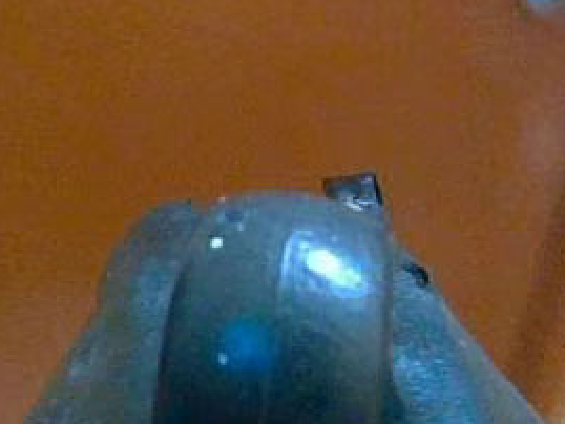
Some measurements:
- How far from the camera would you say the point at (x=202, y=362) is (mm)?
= 59
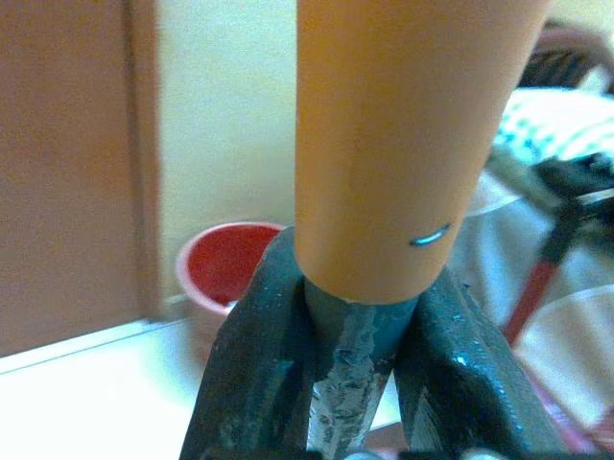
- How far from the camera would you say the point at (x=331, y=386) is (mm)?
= 80
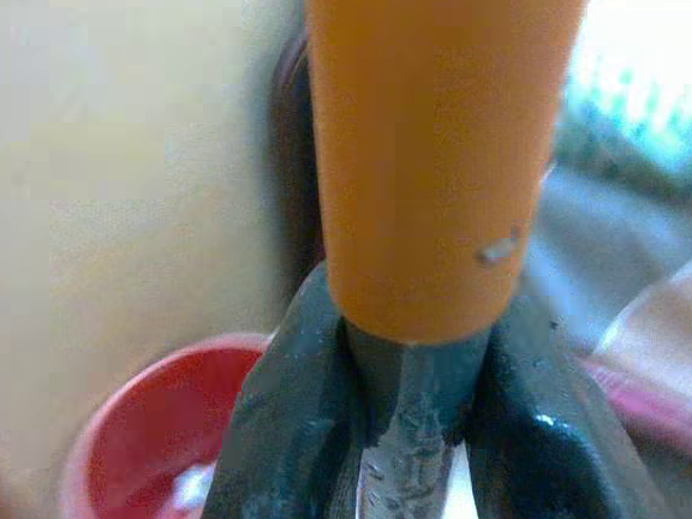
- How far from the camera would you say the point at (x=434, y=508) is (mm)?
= 90
